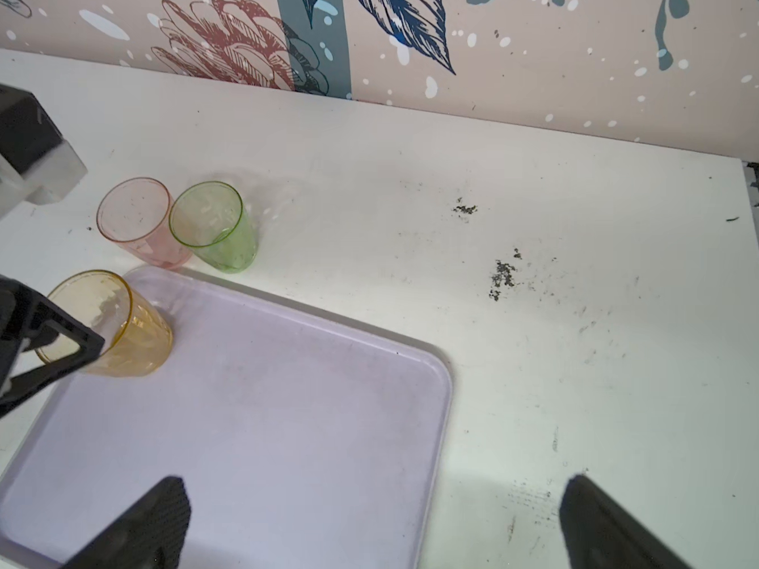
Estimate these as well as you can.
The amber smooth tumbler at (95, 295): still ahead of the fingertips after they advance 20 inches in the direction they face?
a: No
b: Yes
a
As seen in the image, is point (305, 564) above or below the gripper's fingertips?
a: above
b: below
b
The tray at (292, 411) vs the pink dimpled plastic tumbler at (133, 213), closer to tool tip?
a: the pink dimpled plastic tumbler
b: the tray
b
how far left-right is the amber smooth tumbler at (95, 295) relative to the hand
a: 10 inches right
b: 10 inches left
b
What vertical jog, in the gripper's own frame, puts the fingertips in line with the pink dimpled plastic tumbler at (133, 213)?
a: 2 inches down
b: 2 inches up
a
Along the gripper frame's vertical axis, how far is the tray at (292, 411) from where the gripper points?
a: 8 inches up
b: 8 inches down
b
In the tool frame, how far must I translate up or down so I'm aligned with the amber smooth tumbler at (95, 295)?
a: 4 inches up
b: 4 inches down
b
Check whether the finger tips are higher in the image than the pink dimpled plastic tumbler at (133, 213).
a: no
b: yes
a
